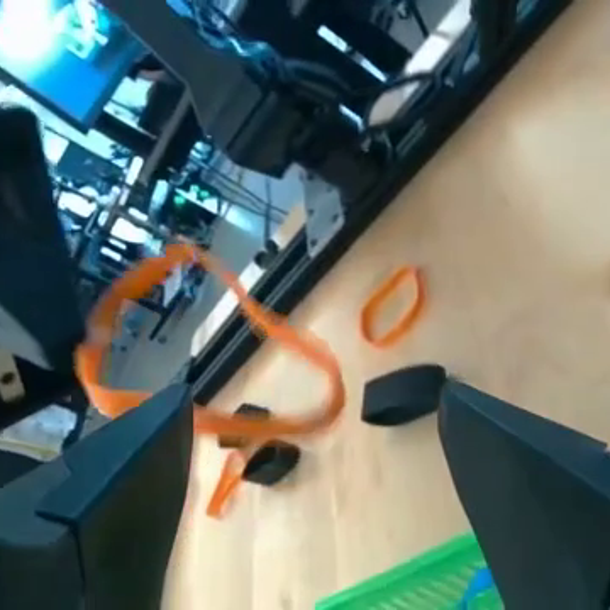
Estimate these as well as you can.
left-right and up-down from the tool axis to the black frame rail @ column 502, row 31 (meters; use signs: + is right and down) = 0.141, -0.107
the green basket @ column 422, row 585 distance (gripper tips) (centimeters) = 12.6
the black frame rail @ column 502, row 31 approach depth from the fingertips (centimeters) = 31.8
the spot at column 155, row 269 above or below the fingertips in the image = above
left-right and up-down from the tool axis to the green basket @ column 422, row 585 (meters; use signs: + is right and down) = 0.042, 0.105
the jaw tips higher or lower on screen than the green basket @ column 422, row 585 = higher
